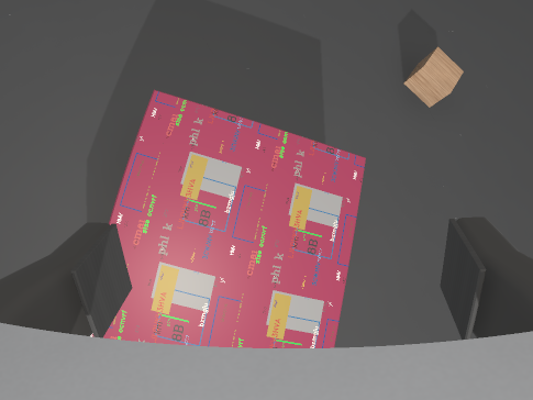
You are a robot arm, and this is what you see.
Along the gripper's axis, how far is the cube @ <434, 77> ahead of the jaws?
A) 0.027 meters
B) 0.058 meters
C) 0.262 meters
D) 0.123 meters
C
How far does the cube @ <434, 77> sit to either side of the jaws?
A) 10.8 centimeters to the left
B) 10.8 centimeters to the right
B
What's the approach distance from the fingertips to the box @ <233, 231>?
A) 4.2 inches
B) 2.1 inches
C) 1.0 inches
A
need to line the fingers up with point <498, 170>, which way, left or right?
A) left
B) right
B
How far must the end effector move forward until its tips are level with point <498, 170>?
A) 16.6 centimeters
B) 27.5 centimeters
B
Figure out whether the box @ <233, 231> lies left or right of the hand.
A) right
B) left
B
